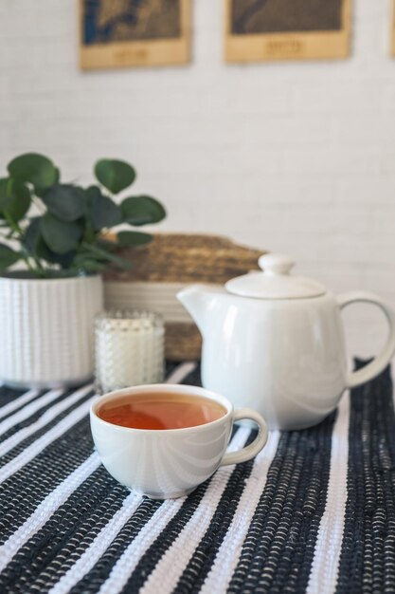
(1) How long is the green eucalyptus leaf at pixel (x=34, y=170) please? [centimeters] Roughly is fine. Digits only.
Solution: 5
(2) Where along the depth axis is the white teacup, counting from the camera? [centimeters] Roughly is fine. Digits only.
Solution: 65
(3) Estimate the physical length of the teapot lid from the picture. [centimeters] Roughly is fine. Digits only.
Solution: 8
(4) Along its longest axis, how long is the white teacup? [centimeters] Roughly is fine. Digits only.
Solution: 12
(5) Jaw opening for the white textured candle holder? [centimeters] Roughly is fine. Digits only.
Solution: 7
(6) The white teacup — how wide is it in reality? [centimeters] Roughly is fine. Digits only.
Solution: 8
